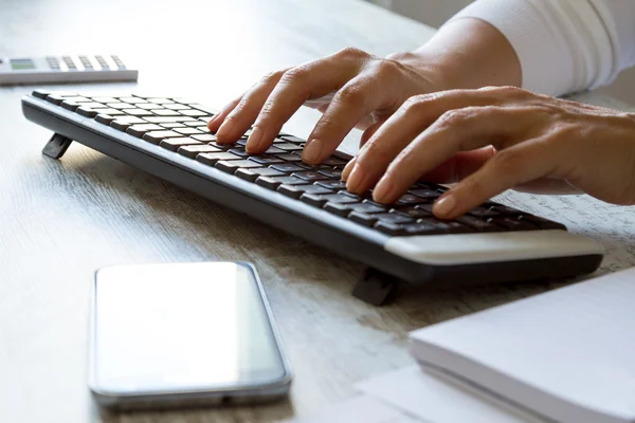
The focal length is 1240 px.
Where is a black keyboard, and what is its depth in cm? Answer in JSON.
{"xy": [314, 196], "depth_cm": 61.0}
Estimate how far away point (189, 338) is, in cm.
51.9
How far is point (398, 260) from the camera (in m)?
0.562
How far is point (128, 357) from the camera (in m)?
0.505
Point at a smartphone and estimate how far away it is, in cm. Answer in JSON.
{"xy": [183, 336], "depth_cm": 52.0}
